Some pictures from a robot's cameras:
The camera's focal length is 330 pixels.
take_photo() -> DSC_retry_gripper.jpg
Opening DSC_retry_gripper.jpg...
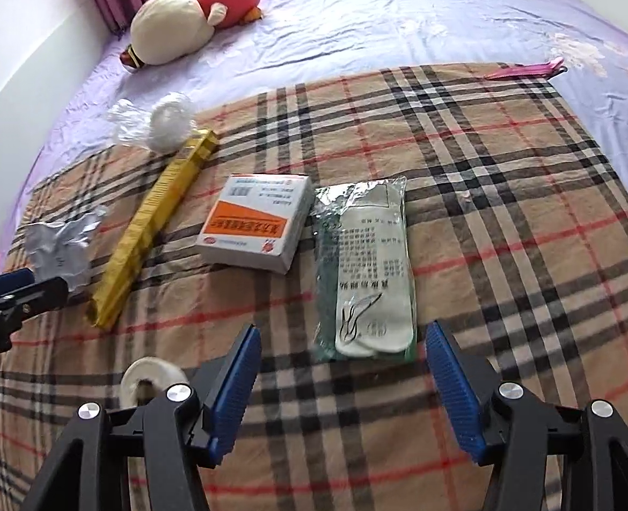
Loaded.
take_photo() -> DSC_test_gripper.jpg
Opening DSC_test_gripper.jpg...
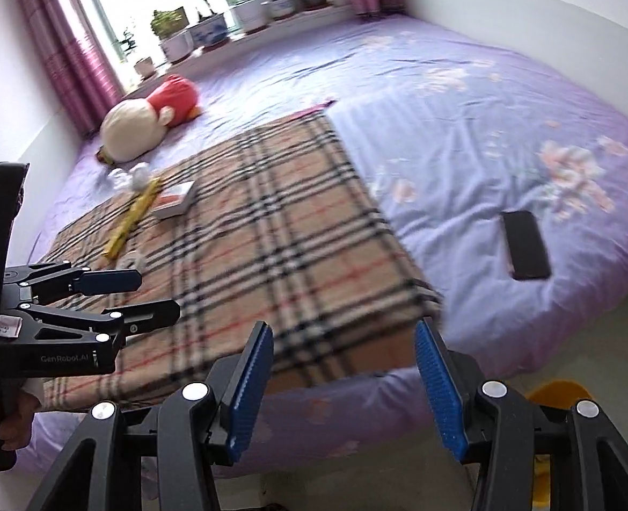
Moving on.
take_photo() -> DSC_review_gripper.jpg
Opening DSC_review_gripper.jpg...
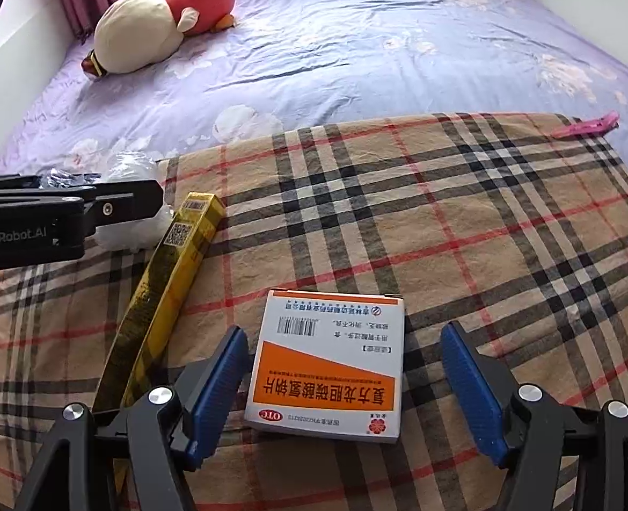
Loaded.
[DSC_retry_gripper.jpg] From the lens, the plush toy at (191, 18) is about 81.8 cm away.
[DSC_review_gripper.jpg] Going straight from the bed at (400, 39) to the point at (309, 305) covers 87.6 cm.
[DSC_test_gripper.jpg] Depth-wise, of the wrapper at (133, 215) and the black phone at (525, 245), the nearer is the wrapper.
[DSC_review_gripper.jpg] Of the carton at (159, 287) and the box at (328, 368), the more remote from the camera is the carton.
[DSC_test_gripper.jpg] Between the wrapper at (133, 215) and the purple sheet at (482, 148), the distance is 74.8 cm.
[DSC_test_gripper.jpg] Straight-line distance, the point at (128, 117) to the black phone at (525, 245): 143.5 cm.
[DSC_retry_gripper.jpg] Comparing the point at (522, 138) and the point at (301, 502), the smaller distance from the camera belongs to the point at (301, 502).
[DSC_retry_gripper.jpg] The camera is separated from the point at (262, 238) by 15.6 cm.
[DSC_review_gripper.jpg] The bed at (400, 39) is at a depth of 72.3 cm.
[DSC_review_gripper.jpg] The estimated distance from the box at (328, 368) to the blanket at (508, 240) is 10.3 cm.
